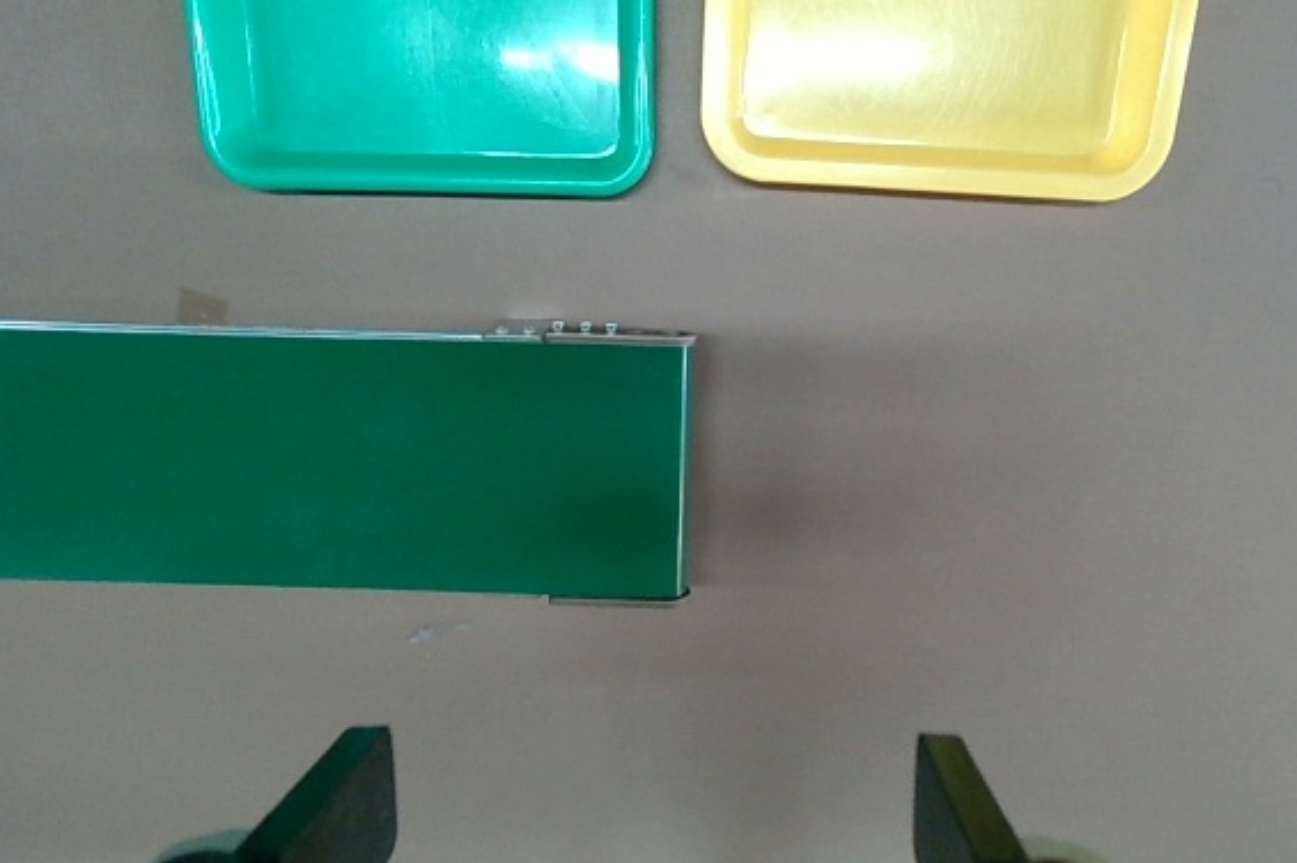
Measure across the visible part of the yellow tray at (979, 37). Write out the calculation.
Physical span ≈ 26.6 cm
Opposite edges: (705, 22), (1189, 41)
Apparent span = √((1189 - 705)² + (41 - 22)²) = 484 px
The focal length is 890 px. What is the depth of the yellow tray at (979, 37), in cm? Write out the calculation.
Distance from the camera = focal length · physical span / apparent span = 890 · 26.6 / 484 = 48.9 cm
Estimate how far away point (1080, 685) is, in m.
0.617
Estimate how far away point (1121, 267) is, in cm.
54.0
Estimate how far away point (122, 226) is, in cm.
53.1
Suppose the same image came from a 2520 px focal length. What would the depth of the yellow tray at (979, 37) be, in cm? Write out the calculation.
Distance from the camera = focal length · physical span / apparent span = 2520 · 26.6 / 484 = 138.5 cm
